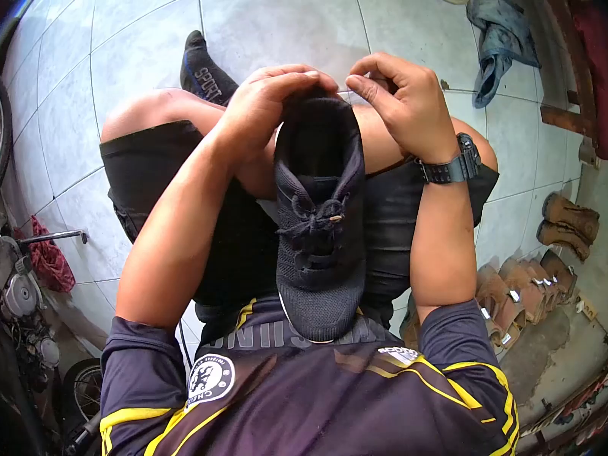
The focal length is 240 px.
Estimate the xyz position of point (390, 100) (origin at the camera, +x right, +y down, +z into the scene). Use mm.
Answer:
(81, -122, 188)

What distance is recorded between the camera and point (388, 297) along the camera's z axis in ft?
1.17

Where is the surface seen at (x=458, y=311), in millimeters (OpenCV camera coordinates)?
(205, 114, 250)

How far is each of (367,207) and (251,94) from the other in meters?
0.21

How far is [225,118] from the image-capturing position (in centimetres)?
19.4

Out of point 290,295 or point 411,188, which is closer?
point 290,295

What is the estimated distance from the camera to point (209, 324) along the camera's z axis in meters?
0.33

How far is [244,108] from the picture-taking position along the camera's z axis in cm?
18.3

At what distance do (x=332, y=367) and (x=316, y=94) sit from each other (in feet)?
0.94

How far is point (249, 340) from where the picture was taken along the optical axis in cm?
25.0

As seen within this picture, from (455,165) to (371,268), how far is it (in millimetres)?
188

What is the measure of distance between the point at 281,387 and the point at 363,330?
0.14 meters

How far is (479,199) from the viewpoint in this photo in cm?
27.5

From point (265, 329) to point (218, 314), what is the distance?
0.345ft

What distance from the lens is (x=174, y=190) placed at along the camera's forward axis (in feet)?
0.66

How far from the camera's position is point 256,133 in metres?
0.20

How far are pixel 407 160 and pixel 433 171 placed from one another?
83mm

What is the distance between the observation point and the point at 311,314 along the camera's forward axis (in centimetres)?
24.9

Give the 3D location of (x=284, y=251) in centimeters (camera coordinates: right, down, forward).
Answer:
(-2.2, 2.6, 25.5)
